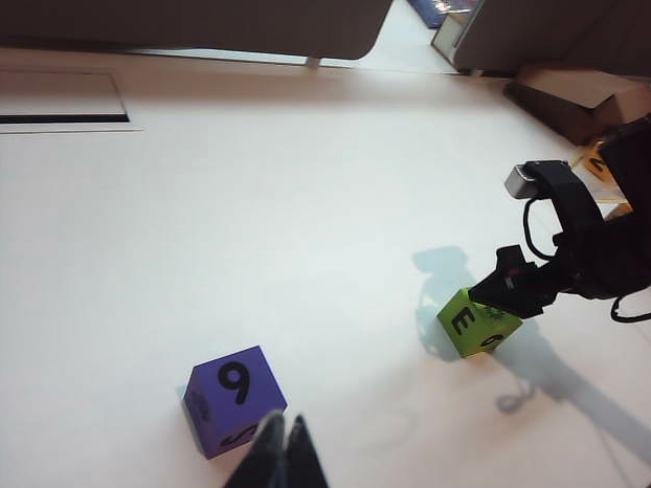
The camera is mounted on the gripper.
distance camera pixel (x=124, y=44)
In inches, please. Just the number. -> 25.4
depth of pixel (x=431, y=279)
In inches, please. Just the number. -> 21.5
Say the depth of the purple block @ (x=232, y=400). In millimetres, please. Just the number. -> 323
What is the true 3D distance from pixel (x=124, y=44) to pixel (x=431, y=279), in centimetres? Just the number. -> 50.9
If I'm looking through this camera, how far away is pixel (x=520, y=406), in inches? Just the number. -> 18.4
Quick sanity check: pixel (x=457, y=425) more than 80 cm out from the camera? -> no
